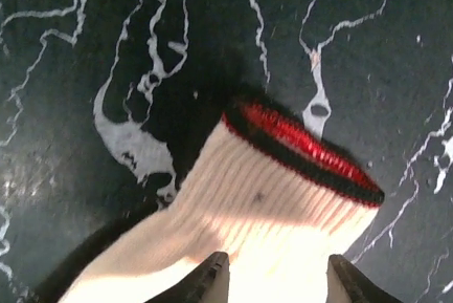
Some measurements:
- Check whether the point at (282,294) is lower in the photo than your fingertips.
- yes
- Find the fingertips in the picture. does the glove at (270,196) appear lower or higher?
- higher
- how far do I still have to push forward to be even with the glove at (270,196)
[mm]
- 16 millimeters
